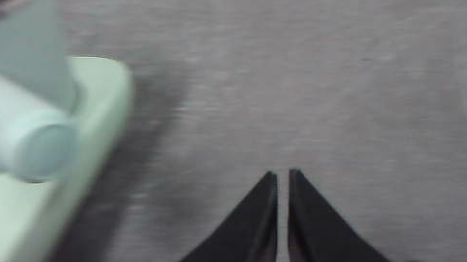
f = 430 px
[INFO] the steamer seen at (8, 35) left/right of gripper: left
[INFO] estimated depth of the steamer seen at (8, 35): 23cm
[INFO] wrist-cam vertical offset from the gripper's centerline to the steamer seen at (8, 35): up 1cm
